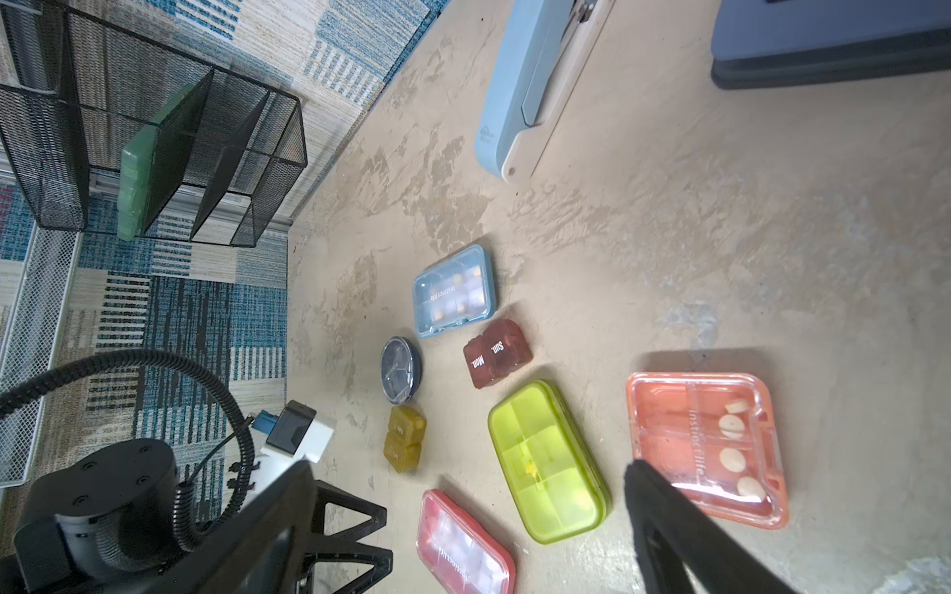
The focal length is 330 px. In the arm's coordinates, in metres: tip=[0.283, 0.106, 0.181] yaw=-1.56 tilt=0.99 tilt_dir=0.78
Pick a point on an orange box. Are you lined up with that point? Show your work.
Orange box: pixel (705, 448)
Going straight down, the gripper lands at: (662, 419)
Gap right in the image ≈ 0.020 m
Gap up in the image ≈ -0.012 m
Image right, in the arm's axes = (cos(yaw), sin(yaw)) = (cos(-1.56), sin(-1.56)) = (0.011, -1.000)
Image up, in the arm's axes = (-sin(yaw), cos(yaw)) = (1.000, 0.011)
Move = gap right * image right + gap up * image up = 0.020 * (0.011, -1.000) + (-0.012) * (1.000, 0.011) = (-0.012, -0.020) m
Target = tip + move = (0.283, 0.106) + (-0.012, -0.020) = (0.271, 0.086) m
Length of the move = sqrt((-0.012)^2 + (-0.020)^2) = 0.023 m
Lined up (within 0.02 m)? 0.023 >= 0.02, so no
